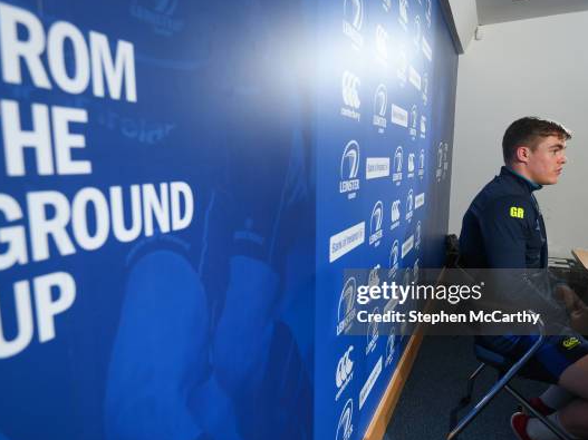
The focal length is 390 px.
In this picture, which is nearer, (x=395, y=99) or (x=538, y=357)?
(x=538, y=357)

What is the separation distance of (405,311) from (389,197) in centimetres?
92

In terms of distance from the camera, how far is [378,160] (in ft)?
5.39

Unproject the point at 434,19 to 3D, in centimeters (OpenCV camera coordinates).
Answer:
(96, -137, 272)

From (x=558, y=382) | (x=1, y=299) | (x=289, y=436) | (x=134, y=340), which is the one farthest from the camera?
(x=558, y=382)

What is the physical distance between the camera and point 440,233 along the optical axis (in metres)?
4.01

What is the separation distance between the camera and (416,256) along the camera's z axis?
9.07 feet

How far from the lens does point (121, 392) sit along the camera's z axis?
567 mm

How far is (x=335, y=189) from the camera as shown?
1175 mm

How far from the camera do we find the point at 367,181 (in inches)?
58.9

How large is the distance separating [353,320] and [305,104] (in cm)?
84

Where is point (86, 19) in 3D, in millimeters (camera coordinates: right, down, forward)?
(-259, -250, 483)

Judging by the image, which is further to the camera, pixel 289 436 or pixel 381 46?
pixel 381 46

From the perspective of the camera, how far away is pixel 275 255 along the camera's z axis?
0.95 m

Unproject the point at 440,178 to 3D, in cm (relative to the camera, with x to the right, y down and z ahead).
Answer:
(137, -39, 374)

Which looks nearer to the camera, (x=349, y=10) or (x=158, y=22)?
(x=158, y=22)

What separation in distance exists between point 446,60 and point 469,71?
1026 mm

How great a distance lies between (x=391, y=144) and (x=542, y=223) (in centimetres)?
82

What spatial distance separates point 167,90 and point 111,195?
0.65 feet

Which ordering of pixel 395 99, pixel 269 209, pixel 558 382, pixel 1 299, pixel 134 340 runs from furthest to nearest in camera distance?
pixel 395 99
pixel 558 382
pixel 269 209
pixel 134 340
pixel 1 299

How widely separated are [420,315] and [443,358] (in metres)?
0.37

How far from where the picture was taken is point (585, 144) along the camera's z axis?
13.6ft

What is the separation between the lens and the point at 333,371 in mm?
1296
